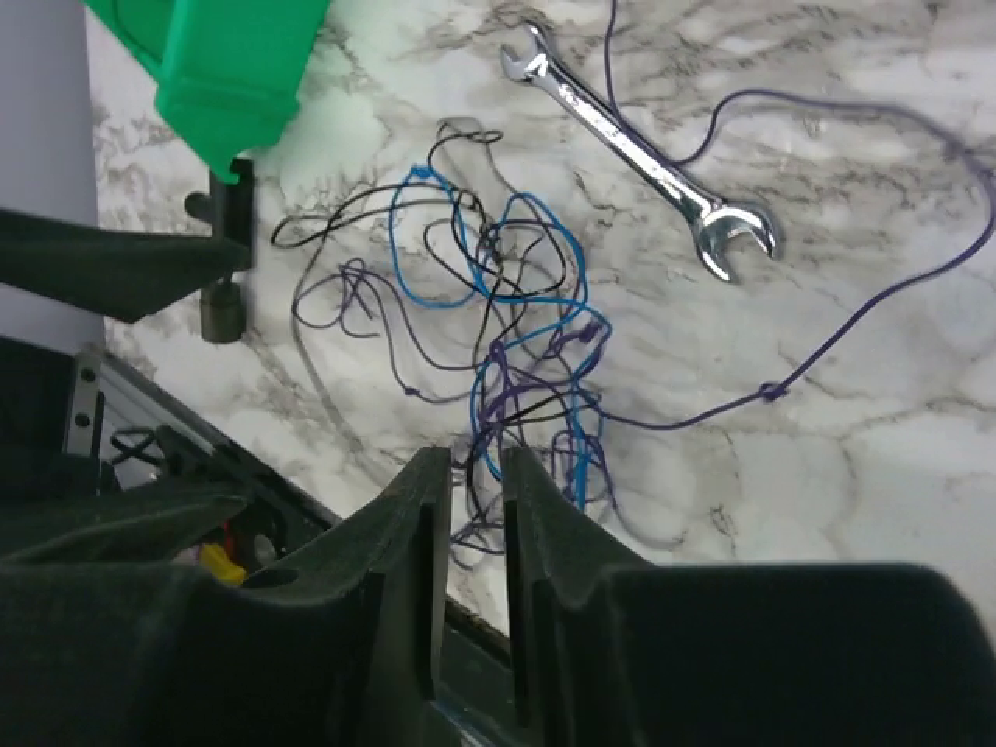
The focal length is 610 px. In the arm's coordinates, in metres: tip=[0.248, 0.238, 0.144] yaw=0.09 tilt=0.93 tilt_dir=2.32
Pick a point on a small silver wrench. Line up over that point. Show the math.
Small silver wrench: at (718, 218)
Spot straight below the gripper: (689, 376)
Offset right in the picture ~ 0.011 m
Offset up in the picture ~ 0.061 m
Picture right, in the arm's axes = (cos(yaw), sin(yaw)) = (cos(0.09), sin(0.09)) = (0.996, 0.090)
Picture up, in the arm's axes = (-sin(yaw), cos(yaw)) = (-0.090, 0.996)
Move = offset right * picture right + offset up * picture up = 0.011 * (0.996, 0.090) + 0.061 * (-0.090, 0.996) = (0.005, 0.062) m
Goal = tip + move = (0.248, 0.238) + (0.005, 0.062) = (0.253, 0.300) m
Length of the move = sqrt(0.005**2 + 0.062**2) = 0.062 m
Lined up before moving (within 0.02 m)? 0.062 >= 0.02, so no
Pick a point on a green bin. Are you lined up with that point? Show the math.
Green bin: at (226, 61)
Spot straight below the gripper: (689, 376)
Offset right in the picture ~ -0.237 m
Offset up in the picture ~ 0.155 m
Picture right, in the arm's axes = (cos(yaw), sin(yaw)) = (cos(0.09), sin(0.09)) = (0.996, 0.090)
Picture up, in the arm's axes = (-sin(yaw), cos(yaw)) = (-0.090, 0.996)
Move = offset right * picture right + offset up * picture up = -0.237 * (0.996, 0.090) + 0.155 * (-0.090, 0.996) = (-0.250, 0.133) m
Goal = tip + move = (0.248, 0.238) + (-0.250, 0.133) = (-0.002, 0.371) m
Length of the move = sqrt((-0.250)**2 + 0.133**2) = 0.283 m
Lined up (within 0.02 m)? 0.283 >= 0.02, so no
